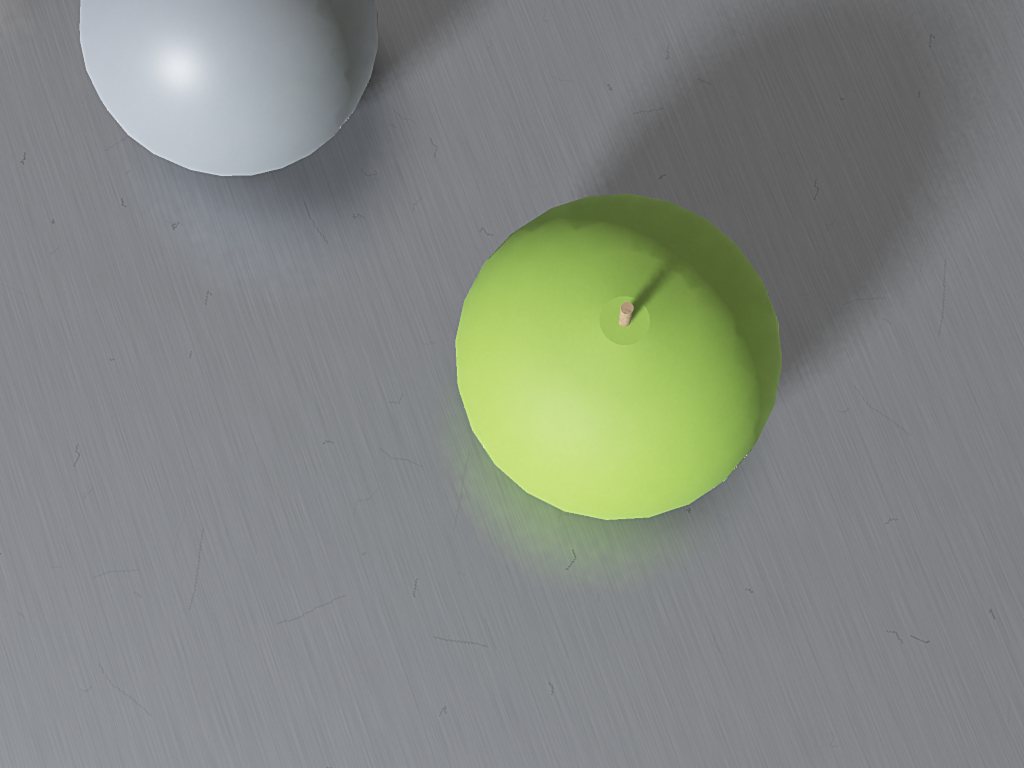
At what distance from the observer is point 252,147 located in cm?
40.4

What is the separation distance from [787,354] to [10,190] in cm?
19.0

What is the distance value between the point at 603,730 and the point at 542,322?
0.10 metres

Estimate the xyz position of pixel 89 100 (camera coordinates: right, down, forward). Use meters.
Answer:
(-0.103, -0.069, 0.451)

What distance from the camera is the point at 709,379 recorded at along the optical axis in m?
0.37

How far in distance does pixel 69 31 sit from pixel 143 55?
73 millimetres

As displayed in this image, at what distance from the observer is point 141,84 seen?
39.4 cm

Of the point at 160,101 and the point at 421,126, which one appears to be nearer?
the point at 160,101

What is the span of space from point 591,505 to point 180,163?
0.395 ft

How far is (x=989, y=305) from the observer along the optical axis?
1.435ft

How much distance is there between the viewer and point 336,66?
1.316ft

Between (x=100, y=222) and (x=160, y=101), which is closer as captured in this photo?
(x=160, y=101)

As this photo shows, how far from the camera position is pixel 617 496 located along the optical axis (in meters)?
0.38

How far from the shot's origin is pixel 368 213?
44.4 cm

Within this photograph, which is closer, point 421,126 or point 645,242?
point 645,242

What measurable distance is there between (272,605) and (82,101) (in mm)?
132

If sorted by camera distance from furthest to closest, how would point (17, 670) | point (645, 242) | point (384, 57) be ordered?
point (384, 57), point (17, 670), point (645, 242)

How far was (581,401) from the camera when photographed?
371mm

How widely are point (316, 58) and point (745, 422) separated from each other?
12.0 cm

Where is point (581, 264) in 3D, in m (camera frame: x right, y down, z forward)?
(0.014, -0.024, 0.376)

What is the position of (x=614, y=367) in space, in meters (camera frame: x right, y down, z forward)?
(0.020, -0.003, 0.370)

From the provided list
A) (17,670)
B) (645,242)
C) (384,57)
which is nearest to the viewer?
(645,242)

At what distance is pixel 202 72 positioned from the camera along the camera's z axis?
389 millimetres
